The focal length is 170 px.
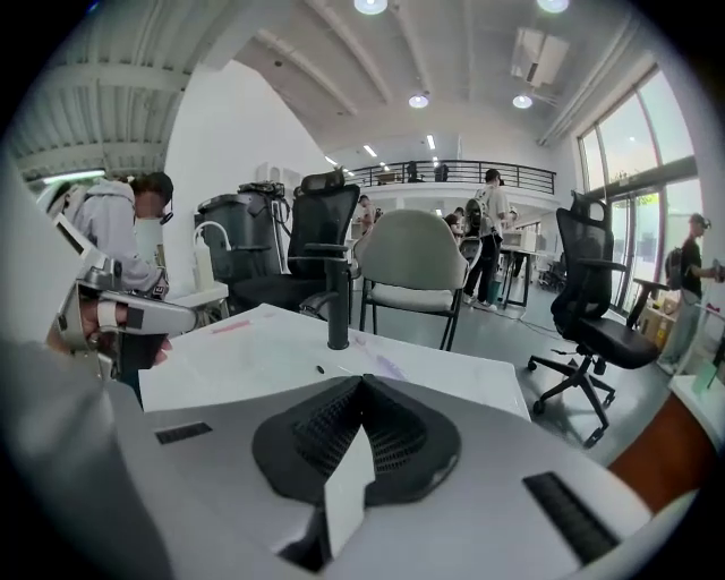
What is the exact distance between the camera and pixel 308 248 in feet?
1.944

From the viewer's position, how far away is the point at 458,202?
4.450 metres

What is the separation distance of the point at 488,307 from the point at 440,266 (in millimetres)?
1678

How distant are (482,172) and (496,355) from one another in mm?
5340

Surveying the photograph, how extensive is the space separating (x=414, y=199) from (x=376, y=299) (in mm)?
5294

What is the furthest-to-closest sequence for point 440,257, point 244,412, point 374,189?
point 374,189 > point 440,257 > point 244,412

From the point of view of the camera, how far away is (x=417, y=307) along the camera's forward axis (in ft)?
2.428

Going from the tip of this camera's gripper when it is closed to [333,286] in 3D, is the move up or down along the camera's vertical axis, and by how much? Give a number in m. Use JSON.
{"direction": "up", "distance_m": 0.059}

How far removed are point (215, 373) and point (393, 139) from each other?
6782mm

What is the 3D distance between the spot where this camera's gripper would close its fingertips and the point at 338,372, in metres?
0.188

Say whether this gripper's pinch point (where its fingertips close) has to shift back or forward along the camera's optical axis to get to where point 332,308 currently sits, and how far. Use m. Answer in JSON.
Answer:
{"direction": "forward", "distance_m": 0.201}

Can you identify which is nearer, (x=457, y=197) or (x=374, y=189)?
(x=457, y=197)

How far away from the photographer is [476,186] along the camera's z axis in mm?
4012

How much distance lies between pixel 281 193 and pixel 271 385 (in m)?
1.394

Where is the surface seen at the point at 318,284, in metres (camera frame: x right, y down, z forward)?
(-0.196, -0.019, 0.742)

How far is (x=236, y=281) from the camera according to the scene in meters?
0.971

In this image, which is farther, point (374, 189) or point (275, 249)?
point (374, 189)

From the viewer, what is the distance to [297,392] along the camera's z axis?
2.98 inches

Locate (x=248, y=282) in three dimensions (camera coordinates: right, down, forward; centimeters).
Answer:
(-61.1, -3.5, 81.4)

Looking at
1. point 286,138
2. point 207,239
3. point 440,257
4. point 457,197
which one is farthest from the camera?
point 457,197

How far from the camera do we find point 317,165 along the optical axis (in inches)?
110.27

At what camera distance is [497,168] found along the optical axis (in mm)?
3513

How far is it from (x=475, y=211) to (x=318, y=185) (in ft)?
5.064

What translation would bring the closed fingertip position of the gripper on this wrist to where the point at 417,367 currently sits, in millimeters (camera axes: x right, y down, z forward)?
(101, 84, 169)

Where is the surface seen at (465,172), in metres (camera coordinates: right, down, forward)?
(3.001, -3.441, 4.041)

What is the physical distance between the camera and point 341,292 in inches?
11.95

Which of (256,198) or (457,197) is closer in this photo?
(256,198)
